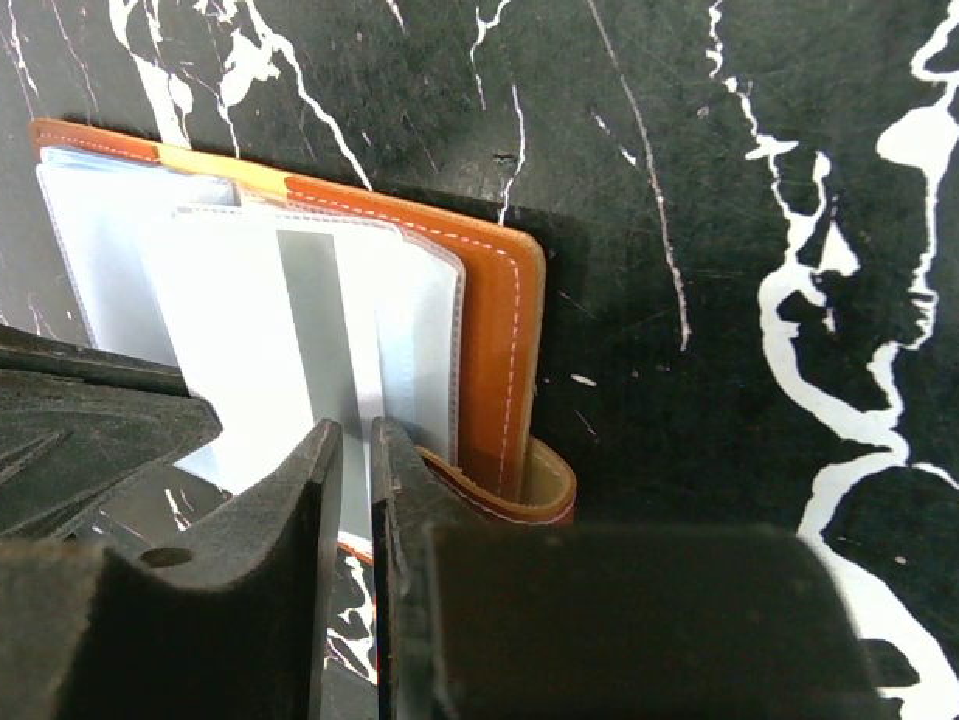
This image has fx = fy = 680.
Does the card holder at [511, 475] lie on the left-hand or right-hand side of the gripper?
right

